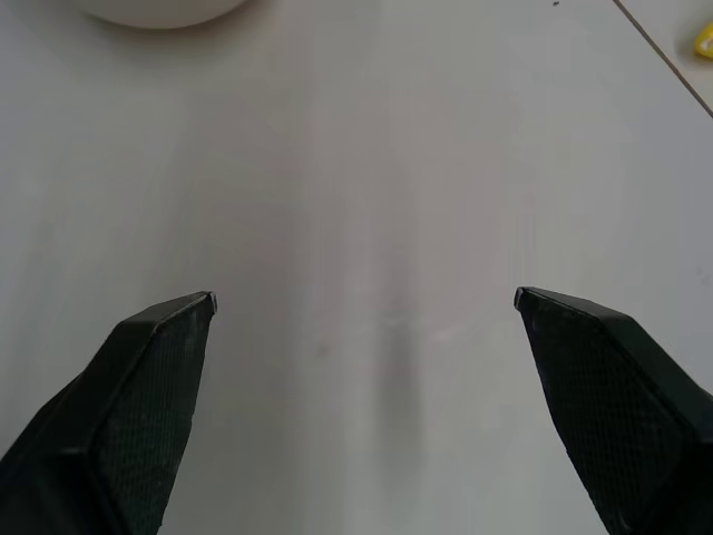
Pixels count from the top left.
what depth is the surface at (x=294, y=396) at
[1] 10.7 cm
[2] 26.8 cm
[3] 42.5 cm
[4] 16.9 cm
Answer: [4]
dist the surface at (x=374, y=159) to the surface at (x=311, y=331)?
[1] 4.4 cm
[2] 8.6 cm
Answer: [2]
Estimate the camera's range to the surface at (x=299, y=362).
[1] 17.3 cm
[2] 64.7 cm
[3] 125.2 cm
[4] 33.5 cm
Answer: [1]
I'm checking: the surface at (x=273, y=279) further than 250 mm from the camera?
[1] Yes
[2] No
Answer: [2]
